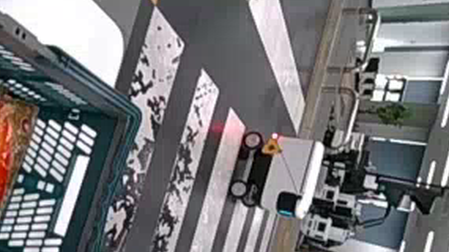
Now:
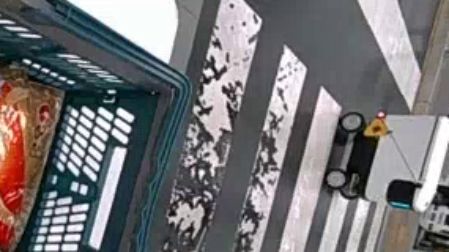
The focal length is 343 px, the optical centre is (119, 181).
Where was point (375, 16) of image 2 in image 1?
[274, 53]
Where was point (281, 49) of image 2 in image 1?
[198, 71]
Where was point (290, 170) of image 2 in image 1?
[202, 179]
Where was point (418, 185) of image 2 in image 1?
[299, 196]
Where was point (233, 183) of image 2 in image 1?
[153, 189]
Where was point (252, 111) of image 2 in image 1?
[173, 124]
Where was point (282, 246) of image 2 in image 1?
[193, 248]
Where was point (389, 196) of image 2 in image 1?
[278, 205]
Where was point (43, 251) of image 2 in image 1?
[10, 238]
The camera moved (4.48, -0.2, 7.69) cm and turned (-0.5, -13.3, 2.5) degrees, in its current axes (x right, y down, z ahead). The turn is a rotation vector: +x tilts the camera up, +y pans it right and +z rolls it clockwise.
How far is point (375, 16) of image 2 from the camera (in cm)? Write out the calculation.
Match in image 1: (274, 53)
Lens distortion: small
Corrected for the turn = (274, 53) rotated by (0.5, 13.3, -2.5) degrees = (377, 21)
Parallax in y = 21 − 16 = 5 px, too small to triangulate
Depth by eye ≈ 316.4 cm
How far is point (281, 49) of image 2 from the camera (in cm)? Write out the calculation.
Match in image 1: (198, 71)
Lens distortion: small
Corrected for the turn = (198, 71) rotated by (0.5, 13.3, -2.5) degrees = (283, 53)
Parallax in y = 53 − 49 = 4 px, too small to triangulate
Depth by eye ≈ 213.6 cm
